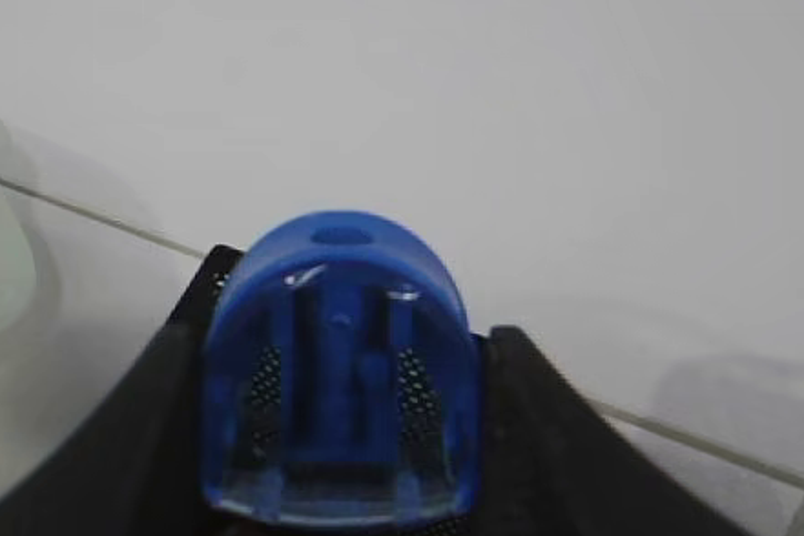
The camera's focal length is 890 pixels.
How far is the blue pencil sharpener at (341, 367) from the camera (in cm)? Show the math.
Actual size: about 3.9 cm
Edge pixels: (337, 528), (346, 213)
Size in pixels = sqrt((346 - 337)^2 + (528 - 213)^2) = 315 px
Distance = focal length * actual size / size in pixels = 890 * 3.9 / 315 = 11.0 cm
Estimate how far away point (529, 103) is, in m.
0.418
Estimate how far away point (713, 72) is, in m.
0.450
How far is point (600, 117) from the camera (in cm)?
41.5
